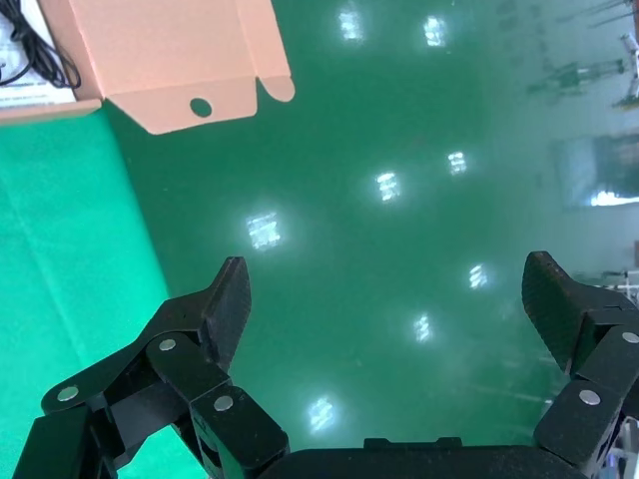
The camera depth at point (x=499, y=196) is 1195 millimeters.
The estimated depth of point (x=291, y=320) from the camera is 640 millimeters.
Between point (x=232, y=33) and point (x=529, y=197), the one lying at greater depth is point (x=529, y=197).
